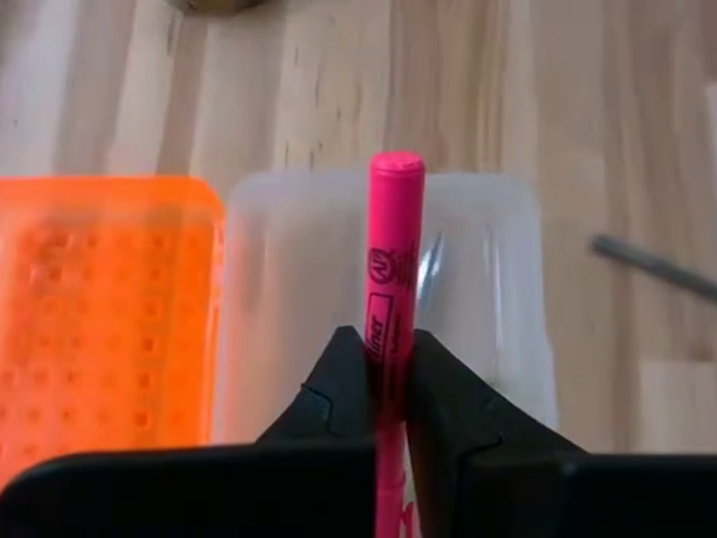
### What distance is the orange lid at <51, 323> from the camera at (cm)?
22.6 cm

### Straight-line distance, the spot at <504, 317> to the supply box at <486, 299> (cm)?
1.2 cm

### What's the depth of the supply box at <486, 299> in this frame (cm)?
23.1 cm

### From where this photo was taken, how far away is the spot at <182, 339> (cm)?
22.7 cm

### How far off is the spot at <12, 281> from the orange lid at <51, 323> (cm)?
2.8 cm

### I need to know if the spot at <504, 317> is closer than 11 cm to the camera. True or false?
false

